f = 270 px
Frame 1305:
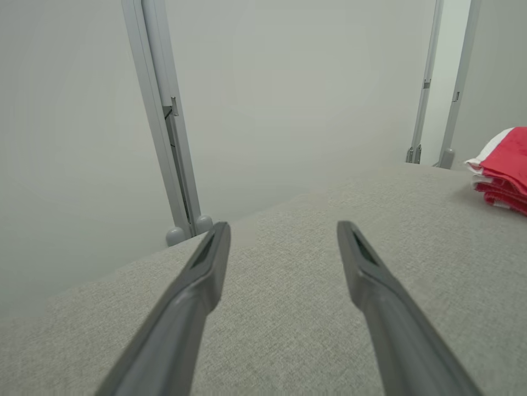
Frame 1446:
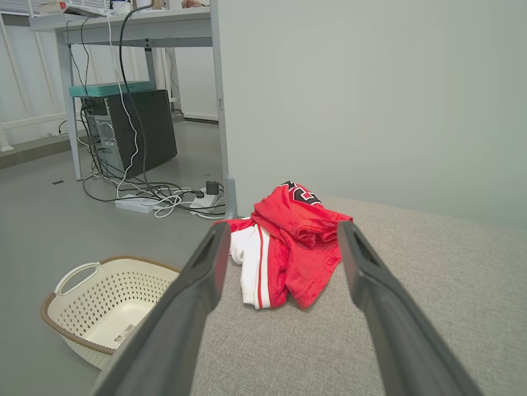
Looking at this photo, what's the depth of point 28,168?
2010 millimetres

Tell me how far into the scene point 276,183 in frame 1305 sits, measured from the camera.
758 millimetres

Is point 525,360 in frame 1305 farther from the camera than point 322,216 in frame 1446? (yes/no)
No

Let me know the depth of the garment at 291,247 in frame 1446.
308 millimetres

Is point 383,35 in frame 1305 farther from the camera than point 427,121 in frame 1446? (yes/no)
Yes

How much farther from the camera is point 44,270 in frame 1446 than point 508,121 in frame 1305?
178 millimetres

